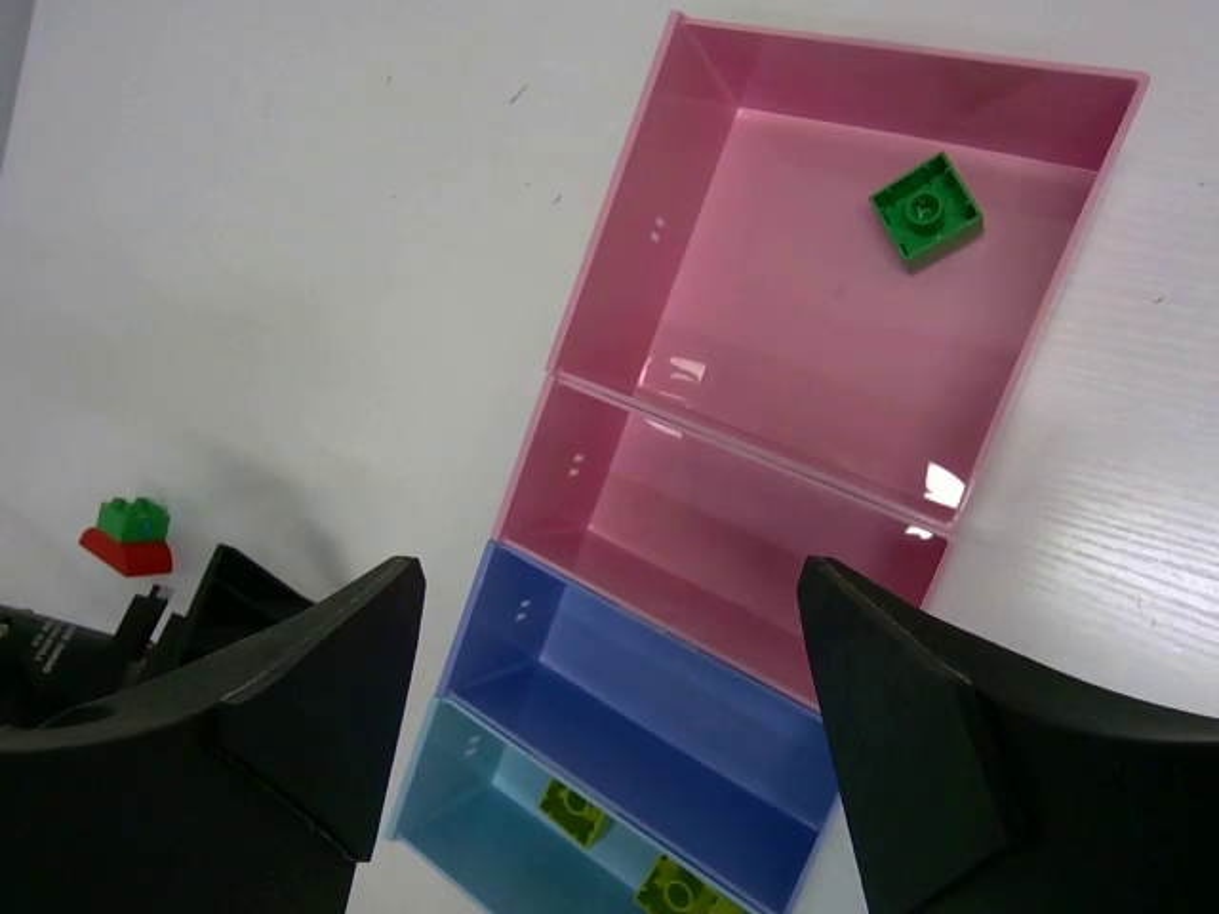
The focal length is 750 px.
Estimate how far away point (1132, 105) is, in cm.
22.3
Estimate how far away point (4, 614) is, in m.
0.326
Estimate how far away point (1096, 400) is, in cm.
28.3
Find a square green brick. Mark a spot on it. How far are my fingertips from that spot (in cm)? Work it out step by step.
Where the fingertips would meet: pixel (609, 575), depth ≈ 14.9 cm
Square green brick: pixel (928, 210), depth ≈ 30.0 cm
Ahead = object depth - fingertip depth = 30.0 - 14.9 = 15.1 cm
Right of the fingertips ≈ 12.6 cm
Down from the fingertips ≈ -12.5 cm
Distance = √(ahead² + right² + down²) = √(15.1² + 12.6² + (-12.5)²) = 23.3 cm
